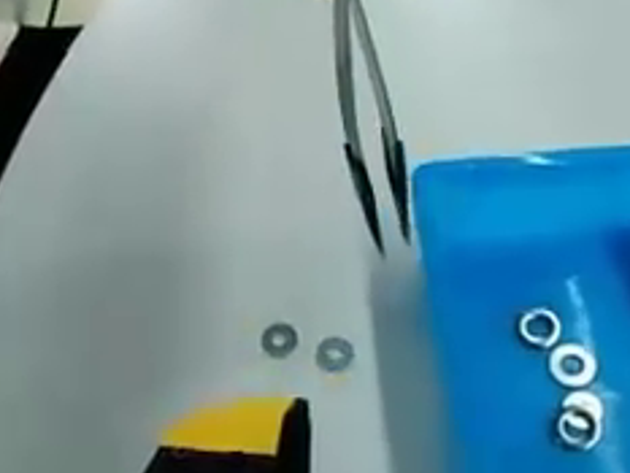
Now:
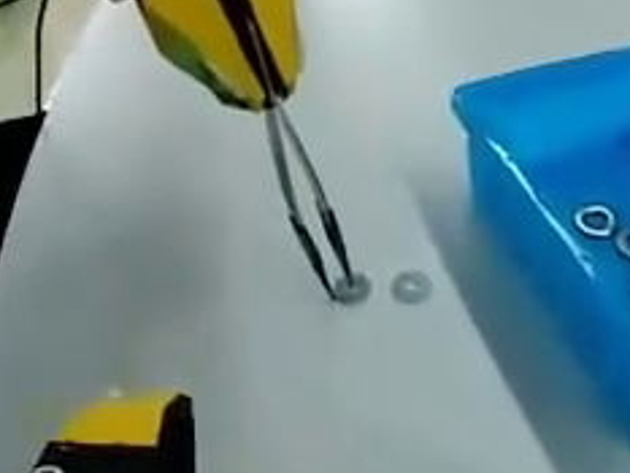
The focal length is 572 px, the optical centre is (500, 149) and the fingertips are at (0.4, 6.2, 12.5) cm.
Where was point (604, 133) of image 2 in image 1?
[581, 229]
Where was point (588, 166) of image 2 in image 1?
[549, 264]
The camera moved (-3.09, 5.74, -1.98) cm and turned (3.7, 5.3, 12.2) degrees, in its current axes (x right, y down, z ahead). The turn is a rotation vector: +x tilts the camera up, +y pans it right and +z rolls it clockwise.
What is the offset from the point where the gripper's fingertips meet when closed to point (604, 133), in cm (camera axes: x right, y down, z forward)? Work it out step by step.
Same point in image 1: (581, 229)
Lens distortion: small
With the camera's turn undone = (581, 229) rotated by (-3.7, -5.3, -12.2) degrees = (547, 252)
Parallax in y = 252 − 133 = 119 px
Pixels from centre = 252 − 149 = 103 px
Depth = (focal length × move down − pixels from centre × move ahead) / parallax = (572 × 5.74 − 103 × (-1.98)) / 119 = (3283.28 − (-203.94)) / 119 = 3487.22 / 119 = 29.3 cm
Right of the camera = (x − centre x) × depth / focal length = (604 − 500) × 29.3 / 572 = 5.3 cm
Down from the camera = (y − centre y) × depth / focal length = (133 − 149) × 29.3 / 572 = -0.8 cm
Offset = (right, down, depth) − fingertips = (5.3, -0.8, 29.3) − (0.4, 6.2, 12.5) = (4.9, -7.0, 16.8) cm
Between the fingers? no
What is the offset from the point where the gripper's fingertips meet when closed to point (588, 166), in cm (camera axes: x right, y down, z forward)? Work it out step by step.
Same point in image 1: (549, 264)
Lens distortion: small
With the camera's turn undone = (549, 264) rotated by (-3.7, -5.3, -12.2) degrees = (524, 294)
Parallax in y = 294 − 166 = 128 px
Pixels from centre = 294 − 149 = 145 px
Depth = (focal length × move down − pixels from centre × move ahead) / parallax = (572 × 5.74 − 145 × (-1.98)) / 128 = (3283.28 − (-287.1)) / 128 = 3570.38 / 128 = 27.9 cm
Right of the camera = (x − centre x) × depth / focal length = (588 − 500) × 27.9 / 572 = 4.3 cm
Down from the camera = (y − centre y) × depth / focal length = (166 − 149) × 27.9 / 572 = 0.8 cm
Offset = (right, down, depth) − fingertips = (4.3, 0.8, 27.9) − (0.4, 6.2, 12.5) = (3.9, -5.4, 15.4) cm
Between the fingers? no
